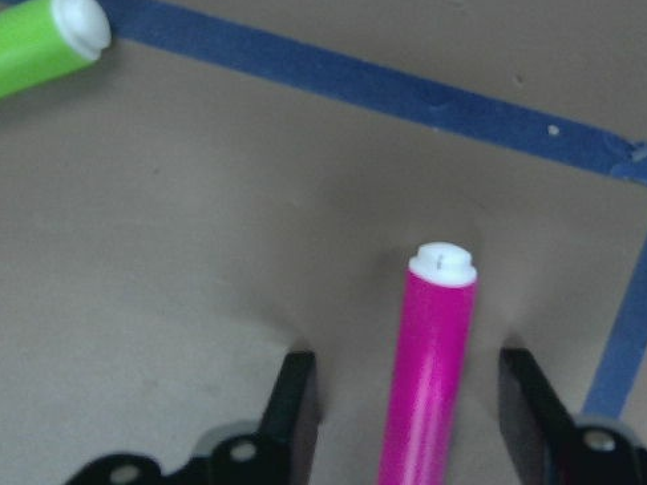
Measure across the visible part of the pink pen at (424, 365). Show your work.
Real span ≈ 1.4 cm
Edge pixels: (396, 361), (460, 370)
Span in the image = √((460 - 396)² + (370 - 361)²) = 65 px
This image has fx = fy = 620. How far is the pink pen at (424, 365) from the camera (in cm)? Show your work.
Distance = focal length · real span / span in the image = 620 · 1.4 / 65 = 13.4 cm
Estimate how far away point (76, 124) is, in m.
0.137
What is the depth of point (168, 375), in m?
0.148
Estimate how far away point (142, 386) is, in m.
0.148
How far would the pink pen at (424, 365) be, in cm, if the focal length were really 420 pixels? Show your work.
Distance = focal length · real span / span in the image = 420 · 1.4 / 65 = 9.0 cm
